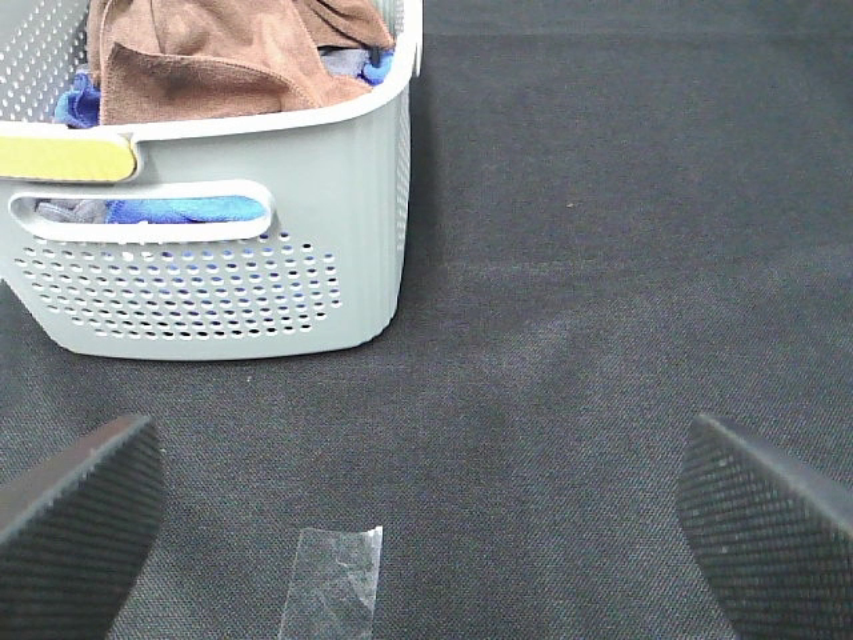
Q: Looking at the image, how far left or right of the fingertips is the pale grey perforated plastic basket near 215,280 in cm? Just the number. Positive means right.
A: -11.1
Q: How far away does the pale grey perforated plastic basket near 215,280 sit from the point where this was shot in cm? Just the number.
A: 36.1
